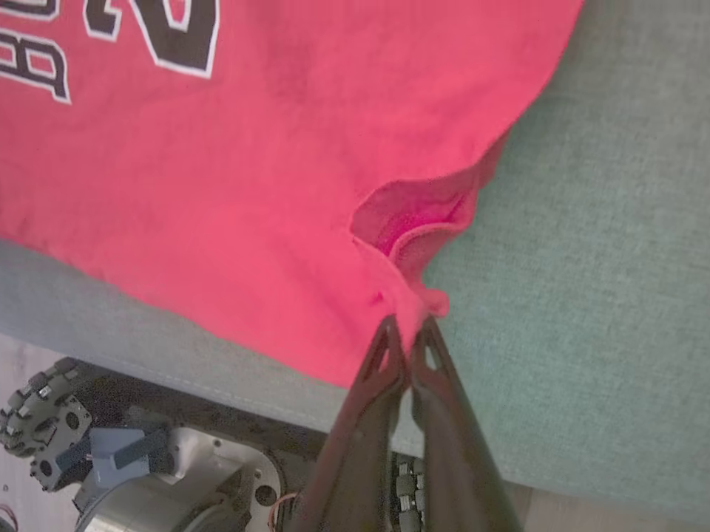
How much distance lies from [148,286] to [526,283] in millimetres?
177

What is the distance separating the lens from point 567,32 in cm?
11.4

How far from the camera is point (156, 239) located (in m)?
0.18

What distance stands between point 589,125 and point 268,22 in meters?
0.13

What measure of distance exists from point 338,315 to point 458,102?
9.4 cm

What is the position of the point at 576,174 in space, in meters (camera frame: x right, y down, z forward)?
(0.082, -0.034, 0.129)

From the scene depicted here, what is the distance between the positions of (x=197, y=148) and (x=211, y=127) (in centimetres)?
1.2

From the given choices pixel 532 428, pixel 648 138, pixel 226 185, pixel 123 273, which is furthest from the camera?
pixel 123 273

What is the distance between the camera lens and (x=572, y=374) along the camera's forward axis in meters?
0.14

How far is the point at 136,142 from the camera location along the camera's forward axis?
18.5 centimetres

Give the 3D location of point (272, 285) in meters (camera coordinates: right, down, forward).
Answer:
(-0.035, 0.009, 0.161)

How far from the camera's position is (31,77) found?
0.20 metres

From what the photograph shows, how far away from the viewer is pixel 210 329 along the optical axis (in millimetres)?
185

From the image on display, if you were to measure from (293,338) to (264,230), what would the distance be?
0.05 meters

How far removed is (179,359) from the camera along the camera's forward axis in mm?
213

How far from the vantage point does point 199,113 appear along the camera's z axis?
0.17 metres

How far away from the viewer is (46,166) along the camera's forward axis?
204mm

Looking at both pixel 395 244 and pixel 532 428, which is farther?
pixel 532 428

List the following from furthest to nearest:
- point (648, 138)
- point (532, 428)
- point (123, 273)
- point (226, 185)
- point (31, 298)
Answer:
point (31, 298), point (123, 273), point (226, 185), point (532, 428), point (648, 138)

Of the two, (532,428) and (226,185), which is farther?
(226,185)

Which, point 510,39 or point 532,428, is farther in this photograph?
point 532,428

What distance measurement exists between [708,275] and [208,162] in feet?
0.68

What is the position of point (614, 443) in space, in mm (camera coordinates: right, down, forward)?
(110, 76, 136)
